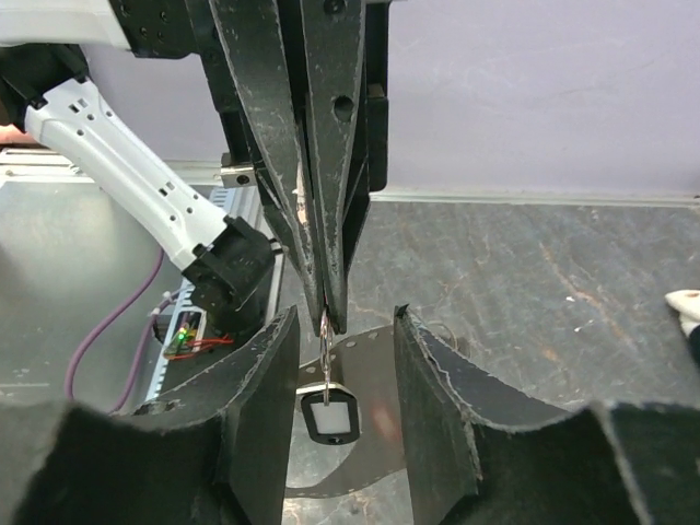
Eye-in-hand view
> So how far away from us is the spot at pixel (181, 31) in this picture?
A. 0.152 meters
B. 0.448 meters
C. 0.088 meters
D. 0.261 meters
D
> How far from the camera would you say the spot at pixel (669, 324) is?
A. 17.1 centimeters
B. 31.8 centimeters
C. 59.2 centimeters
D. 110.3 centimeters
C
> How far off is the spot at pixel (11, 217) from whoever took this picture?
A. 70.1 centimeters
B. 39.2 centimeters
A
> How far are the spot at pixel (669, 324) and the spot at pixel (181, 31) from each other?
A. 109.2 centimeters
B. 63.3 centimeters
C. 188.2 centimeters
B
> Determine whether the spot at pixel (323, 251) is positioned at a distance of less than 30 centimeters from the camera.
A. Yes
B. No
A
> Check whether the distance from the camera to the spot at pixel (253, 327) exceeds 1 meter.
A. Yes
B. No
B
